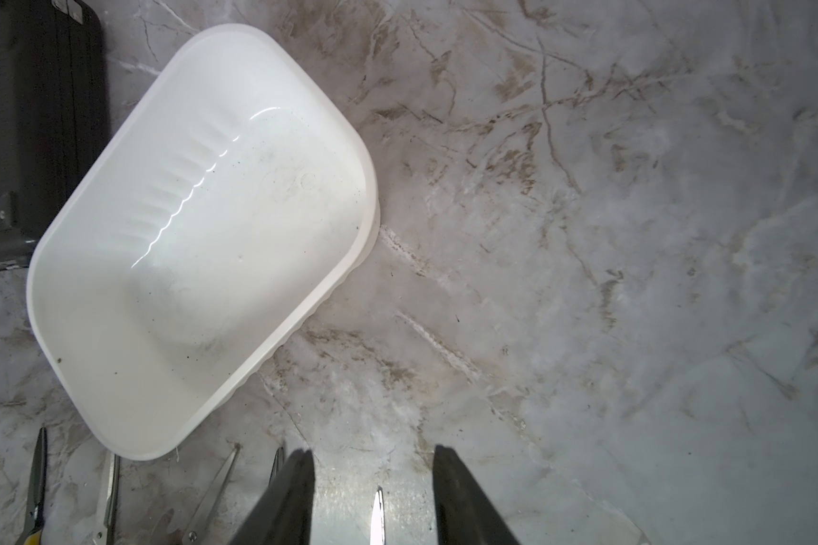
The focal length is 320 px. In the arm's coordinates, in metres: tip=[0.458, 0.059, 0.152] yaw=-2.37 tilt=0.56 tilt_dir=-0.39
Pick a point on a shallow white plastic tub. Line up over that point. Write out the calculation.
Shallow white plastic tub: at (215, 224)
Where the gripper would land: (423, 370)
Offset right in the picture ≈ -0.169 m
Offset up in the picture ≈ 0.103 m
Picture right, in the arm's axes = (cos(yaw), sin(yaw)) = (cos(-2.37), sin(-2.37)) = (-0.717, -0.697)
Picture up, in the arm's axes = (-sin(yaw), cos(yaw)) = (0.697, -0.717)
Move = offset right × picture right + offset up × picture up = -0.169 × (-0.717, -0.697) + 0.103 × (0.697, -0.717) = (0.193, 0.044) m
New position = tip + move = (0.458, 0.059) + (0.193, 0.044) = (0.651, 0.103) m
Distance to move = √(0.193² + 0.044²) = 0.198 m
Lined up to begin with (within 0.02 m)? 0.198 ≥ 0.02, so no
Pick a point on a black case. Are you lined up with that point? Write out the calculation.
Black case: at (15, 72)
Where the gripper would land: (423, 370)
Offset right in the picture ≈ -0.287 m
Offset up in the picture ≈ 0.200 m
Picture right, in the arm's axes = (cos(yaw), sin(yaw)) = (cos(-2.37), sin(-2.37)) = (-0.717, -0.697)
Picture up, in the arm's axes = (-sin(yaw), cos(yaw)) = (0.697, -0.717)
Move = offset right × picture right + offset up × picture up = -0.287 × (-0.717, -0.697) + 0.200 × (0.697, -0.717) = (0.345, 0.057) m
New position = tip + move = (0.458, 0.059) + (0.345, 0.057) = (0.803, 0.116) m
Distance to move = √(0.345² + 0.057²) = 0.350 m
Lined up (within 0.02 m)? 0.350 ≥ 0.02, so no
